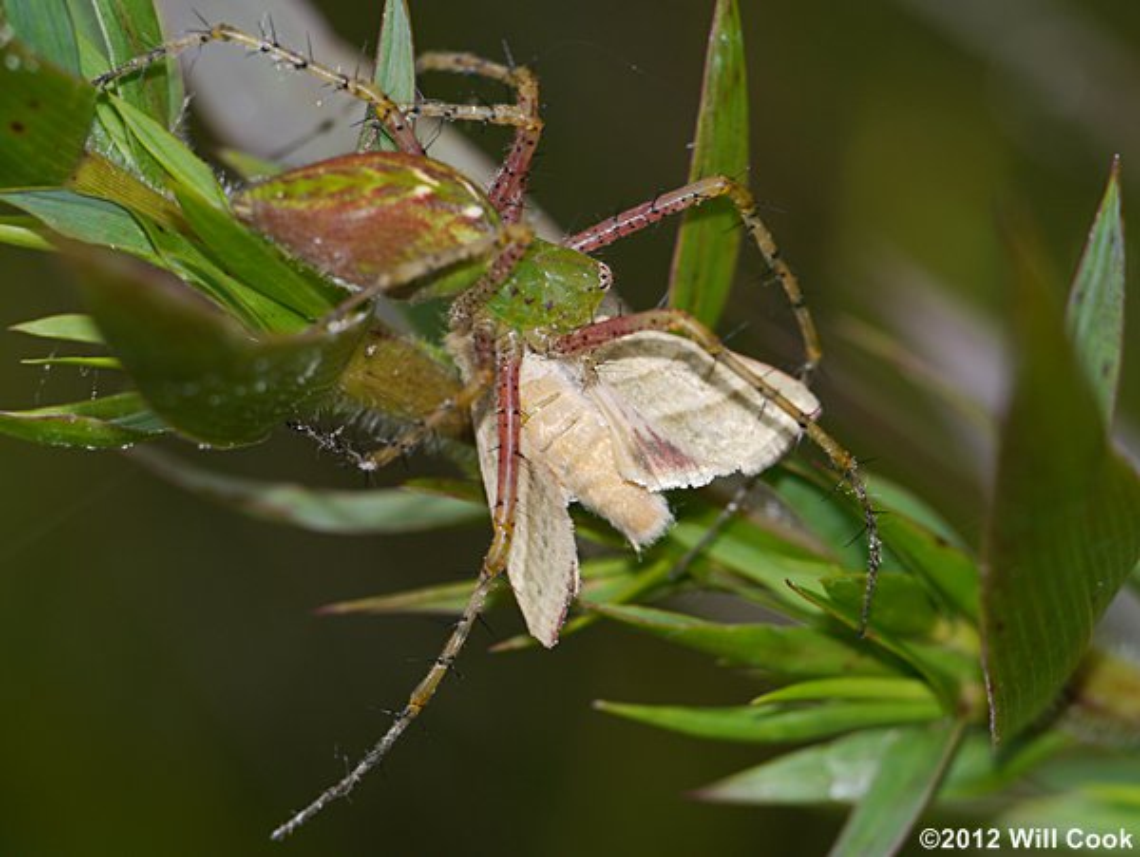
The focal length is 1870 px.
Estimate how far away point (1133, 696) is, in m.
0.093
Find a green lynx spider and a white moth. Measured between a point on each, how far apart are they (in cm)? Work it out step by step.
Green lynx spider: pixel (529, 339), depth ≈ 9.3 cm
White moth: pixel (624, 449), depth ≈ 8.8 cm
Offset in the image plane ≈ 0.7 cm
Depth offset = 9.3 - 8.8 = 0.5 cm
Distance = √(offset in the image plane² + depth offset²) = √(0.7² + 0.5²) = 0.9 cm
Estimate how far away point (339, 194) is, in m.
0.084
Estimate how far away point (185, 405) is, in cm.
6.8
